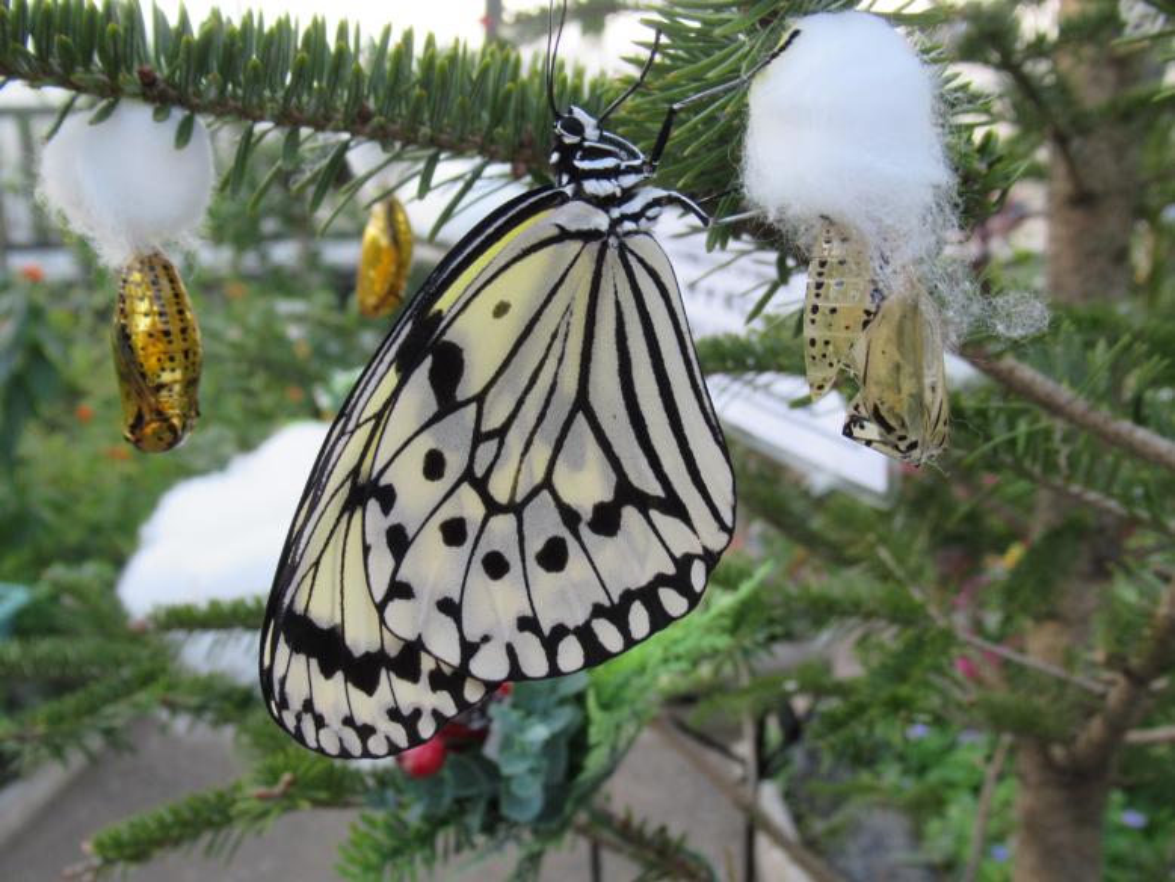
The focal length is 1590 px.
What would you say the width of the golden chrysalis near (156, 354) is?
0.5 inches
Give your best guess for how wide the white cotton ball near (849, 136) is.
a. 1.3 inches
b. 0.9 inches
b
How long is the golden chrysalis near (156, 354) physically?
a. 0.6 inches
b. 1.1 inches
b
